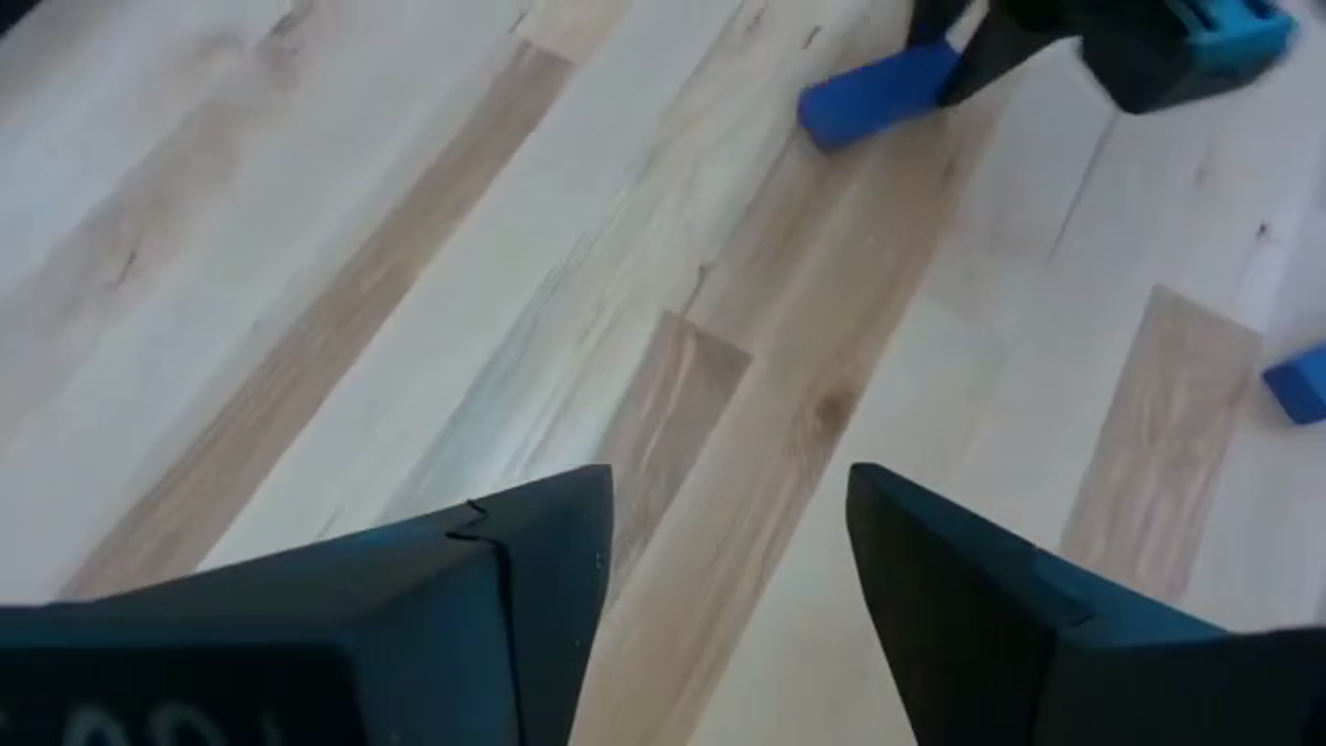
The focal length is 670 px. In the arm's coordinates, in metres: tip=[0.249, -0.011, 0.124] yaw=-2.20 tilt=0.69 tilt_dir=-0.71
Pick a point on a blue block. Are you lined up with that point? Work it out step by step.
Blue block: pixel (881, 94)
Spot straight below the gripper: (674, 561)
Error right in the picture: about 0.090 m
Error up in the picture: about 0.194 m
Picture right, in the arm's axes = (cos(yaw), sin(yaw)) = (cos(-2.20), sin(-2.20)) = (-0.589, -0.808)
Picture up, in the arm's axes = (-sin(yaw), cos(yaw)) = (0.808, -0.589)
Move = error right * picture right + error up * picture up = 0.090 * (-0.589, -0.808) + 0.194 * (0.808, -0.589) = (0.104, -0.187) m
New position = tip + move = (0.249, -0.011) + (0.104, -0.187) = (0.353, -0.198) m
Length of the move = sqrt(0.104^2 + (-0.187)^2) = 0.214 m
Lined up (within 0.02 m)? 0.214 >= 0.02, so no
